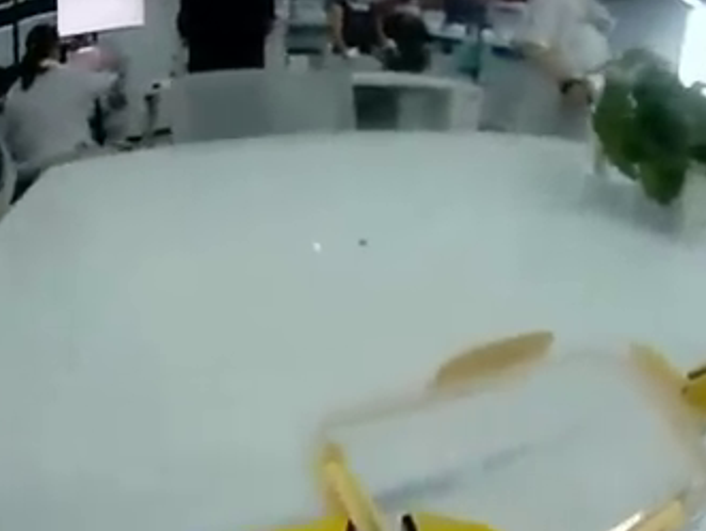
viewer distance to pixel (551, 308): 0.419 meters
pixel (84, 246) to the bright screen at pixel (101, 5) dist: 2.537 meters
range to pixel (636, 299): 0.442 meters
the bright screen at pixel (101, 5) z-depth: 2.104 meters
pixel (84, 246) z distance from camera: 0.509 meters
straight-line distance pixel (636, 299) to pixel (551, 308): 0.127 meters
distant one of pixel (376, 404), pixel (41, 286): pixel (41, 286)
